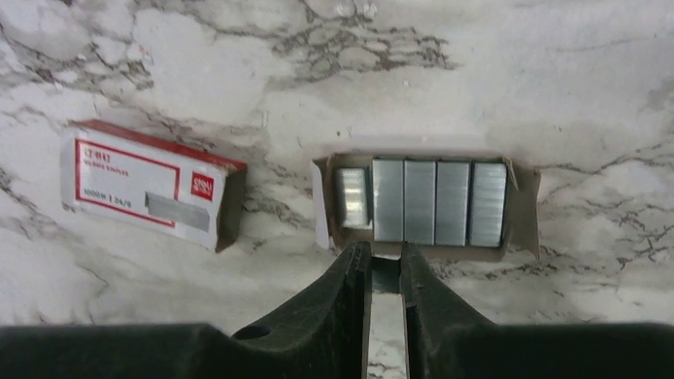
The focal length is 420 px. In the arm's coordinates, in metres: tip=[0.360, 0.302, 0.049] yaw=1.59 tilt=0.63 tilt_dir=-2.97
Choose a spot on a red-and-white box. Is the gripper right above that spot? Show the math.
Red-and-white box: at (142, 180)
Going straight down, the gripper lands at: (394, 228)
Error right in the image ≈ -0.101 m
Error up in the image ≈ 0.022 m
Image right, in the arm's axes = (cos(yaw), sin(yaw)) = (cos(1.59), sin(1.59)) = (-0.019, 1.000)
Image up, in the arm's axes = (-sin(yaw), cos(yaw)) = (-1.000, -0.019)
Move = error right · image right + error up · image up = -0.101 · (-0.019, 1.000) + 0.022 · (-1.000, -0.019) = (-0.020, -0.101) m
New position = tip + move = (0.360, 0.302) + (-0.020, -0.101) = (0.340, 0.201) m
Length of the move = √((-0.020)² + (-0.101)²) = 0.103 m
Lined up (within 0.02 m)? 0.103 ≥ 0.02, so no
